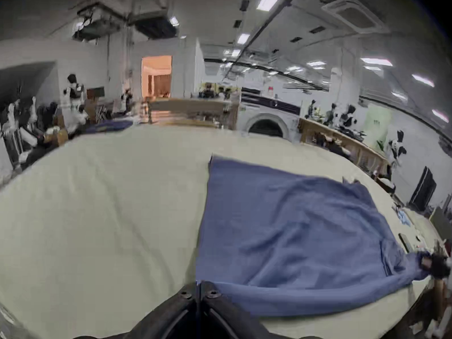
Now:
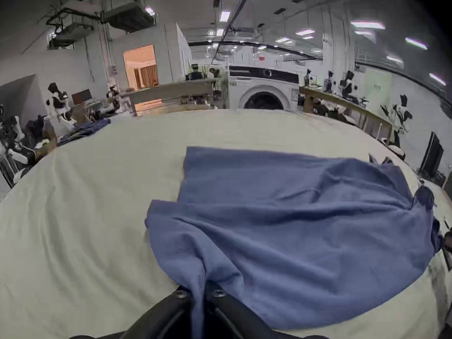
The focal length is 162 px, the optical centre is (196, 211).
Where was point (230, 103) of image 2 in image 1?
[237, 125]
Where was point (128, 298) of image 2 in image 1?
[183, 228]
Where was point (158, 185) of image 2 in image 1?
[193, 175]
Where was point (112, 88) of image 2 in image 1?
[127, 90]
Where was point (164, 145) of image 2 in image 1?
[191, 152]
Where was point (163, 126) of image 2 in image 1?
[186, 137]
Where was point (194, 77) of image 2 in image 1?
[206, 95]
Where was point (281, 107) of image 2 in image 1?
[281, 135]
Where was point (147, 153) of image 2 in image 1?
[179, 155]
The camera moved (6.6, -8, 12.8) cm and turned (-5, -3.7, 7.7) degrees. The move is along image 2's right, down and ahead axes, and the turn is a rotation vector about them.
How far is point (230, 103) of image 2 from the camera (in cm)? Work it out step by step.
In image 1: (237, 125)
Lens distortion: too large to triangulate
Estimated depth ≈ 105.0 cm
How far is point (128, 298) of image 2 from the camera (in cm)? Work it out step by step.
In image 1: (183, 228)
Lens distortion: too large to triangulate
Estimated depth ≈ 13.7 cm
